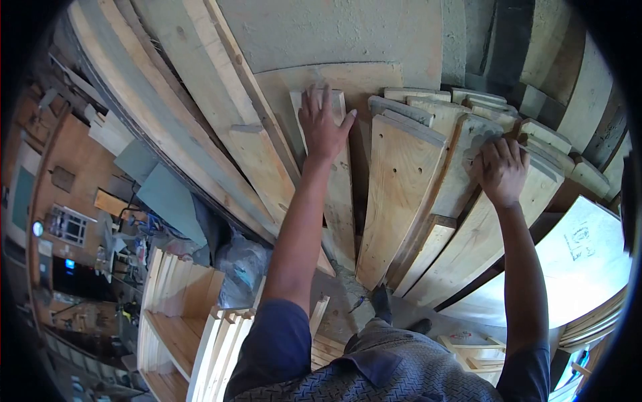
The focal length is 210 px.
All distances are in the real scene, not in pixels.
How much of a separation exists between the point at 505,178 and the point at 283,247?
1.287ft

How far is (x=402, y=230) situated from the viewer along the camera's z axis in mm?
540

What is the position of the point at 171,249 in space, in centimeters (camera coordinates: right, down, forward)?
(-187.5, 57.4, 208.0)

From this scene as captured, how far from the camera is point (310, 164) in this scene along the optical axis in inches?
14.79

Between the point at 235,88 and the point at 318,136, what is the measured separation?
225mm

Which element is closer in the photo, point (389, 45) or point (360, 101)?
point (389, 45)

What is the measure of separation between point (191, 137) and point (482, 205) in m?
0.789

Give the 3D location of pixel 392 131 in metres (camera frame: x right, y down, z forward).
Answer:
(0.129, -0.130, 0.342)

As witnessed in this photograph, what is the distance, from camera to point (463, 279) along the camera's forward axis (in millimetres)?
603

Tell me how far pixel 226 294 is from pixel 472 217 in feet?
5.168

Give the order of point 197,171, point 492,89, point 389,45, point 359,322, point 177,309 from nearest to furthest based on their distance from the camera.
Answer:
point 389,45
point 492,89
point 177,309
point 197,171
point 359,322

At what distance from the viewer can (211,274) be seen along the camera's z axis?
77.1 cm

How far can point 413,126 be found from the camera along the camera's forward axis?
0.322 meters

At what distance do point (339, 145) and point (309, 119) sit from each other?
8.0 cm

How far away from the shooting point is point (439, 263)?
632mm

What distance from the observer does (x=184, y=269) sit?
0.639 meters

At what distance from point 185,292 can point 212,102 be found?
0.700 meters

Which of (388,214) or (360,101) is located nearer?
(360,101)

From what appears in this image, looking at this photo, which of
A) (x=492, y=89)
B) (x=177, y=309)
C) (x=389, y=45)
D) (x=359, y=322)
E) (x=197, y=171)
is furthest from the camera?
(x=359, y=322)

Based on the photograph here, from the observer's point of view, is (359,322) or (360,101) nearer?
(360,101)

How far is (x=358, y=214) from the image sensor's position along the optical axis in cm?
84.1

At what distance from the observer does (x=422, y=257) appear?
2.175ft

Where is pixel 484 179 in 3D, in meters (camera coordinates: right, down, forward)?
(0.295, -0.044, 0.287)
